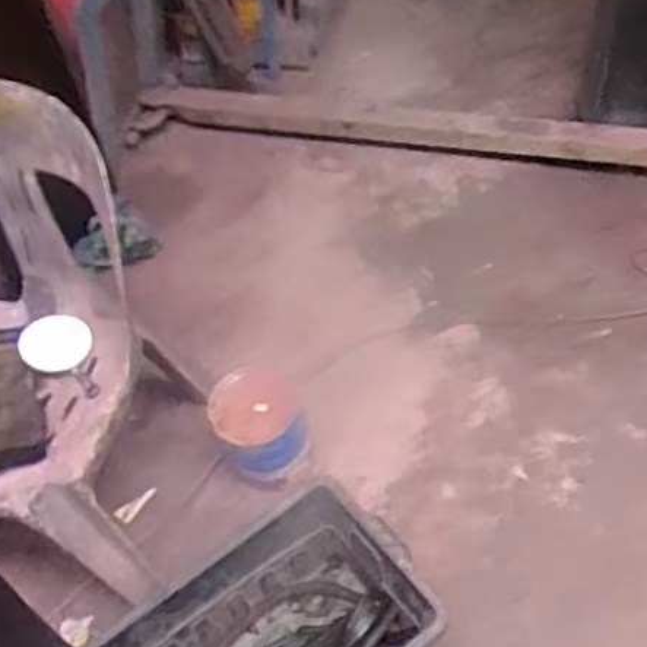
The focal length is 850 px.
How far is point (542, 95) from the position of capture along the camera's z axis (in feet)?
7.674

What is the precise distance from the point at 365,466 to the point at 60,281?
658mm

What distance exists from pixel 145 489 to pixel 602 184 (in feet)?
4.295

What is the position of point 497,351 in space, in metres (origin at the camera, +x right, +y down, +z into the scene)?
(0.379, 0.060, 1.839)

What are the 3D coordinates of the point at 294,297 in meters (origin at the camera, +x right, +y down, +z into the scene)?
(-0.066, -0.059, 1.953)

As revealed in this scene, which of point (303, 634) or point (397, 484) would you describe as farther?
point (397, 484)

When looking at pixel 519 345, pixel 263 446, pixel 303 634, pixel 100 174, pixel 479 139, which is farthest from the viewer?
pixel 479 139

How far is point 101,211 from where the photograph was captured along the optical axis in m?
1.286

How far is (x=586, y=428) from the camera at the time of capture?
5.508 ft

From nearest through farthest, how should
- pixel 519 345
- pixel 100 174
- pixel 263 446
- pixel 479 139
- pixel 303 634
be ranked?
1. pixel 100 174
2. pixel 303 634
3. pixel 263 446
4. pixel 519 345
5. pixel 479 139

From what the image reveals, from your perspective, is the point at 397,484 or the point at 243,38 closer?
the point at 397,484

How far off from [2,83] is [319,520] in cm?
81.4

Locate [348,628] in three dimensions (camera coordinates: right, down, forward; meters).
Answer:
(0.040, 0.494, 1.357)

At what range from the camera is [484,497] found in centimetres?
160.5

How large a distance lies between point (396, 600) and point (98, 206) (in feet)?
2.492

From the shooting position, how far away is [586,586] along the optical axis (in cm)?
146.7

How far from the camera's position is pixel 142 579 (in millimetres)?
1491

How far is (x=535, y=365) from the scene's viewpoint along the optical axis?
180.0cm

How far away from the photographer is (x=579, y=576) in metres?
1.483

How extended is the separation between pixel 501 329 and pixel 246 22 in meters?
1.050

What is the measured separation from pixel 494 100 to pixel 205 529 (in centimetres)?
138.5

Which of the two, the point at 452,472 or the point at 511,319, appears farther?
the point at 511,319

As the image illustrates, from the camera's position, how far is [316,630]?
1.404 metres
